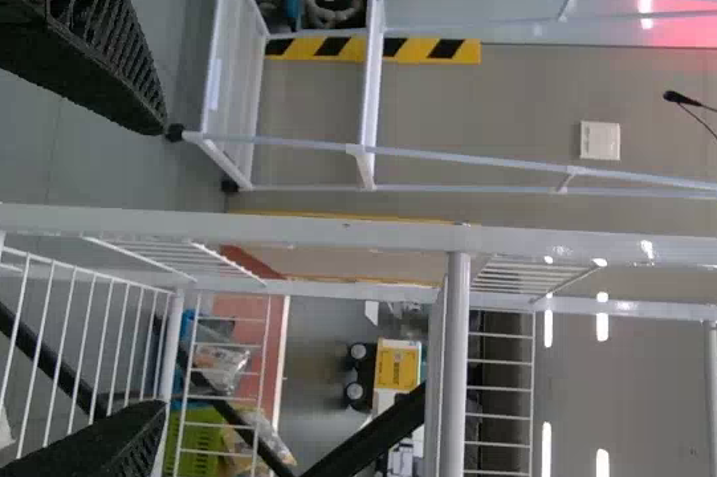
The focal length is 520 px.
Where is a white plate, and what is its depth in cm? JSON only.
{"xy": [601, 139], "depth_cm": 159.5}
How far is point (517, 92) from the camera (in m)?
1.660
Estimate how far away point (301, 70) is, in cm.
174.7
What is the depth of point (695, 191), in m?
1.532
